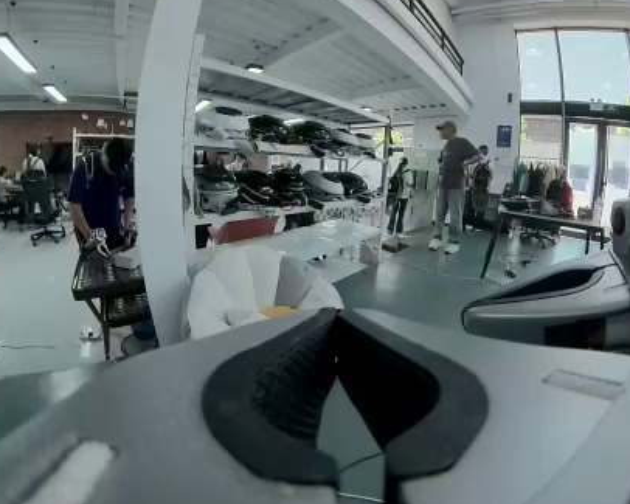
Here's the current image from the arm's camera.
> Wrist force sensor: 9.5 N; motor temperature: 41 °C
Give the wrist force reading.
The wrist force sensor reads 9.5 N.
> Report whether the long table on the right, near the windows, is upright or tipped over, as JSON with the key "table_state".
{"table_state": "upright"}
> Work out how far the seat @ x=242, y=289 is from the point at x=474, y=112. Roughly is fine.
Best guess: 17 ft.
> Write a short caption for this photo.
Gripper's view of a busy workshop
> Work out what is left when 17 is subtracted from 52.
Subtracting 17 from 52 leaves 35.
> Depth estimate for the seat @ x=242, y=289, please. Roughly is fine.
It's roughly 4 ft from the lens.
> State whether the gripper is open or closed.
Partly open
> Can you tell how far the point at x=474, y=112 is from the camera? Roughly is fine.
12 ft.
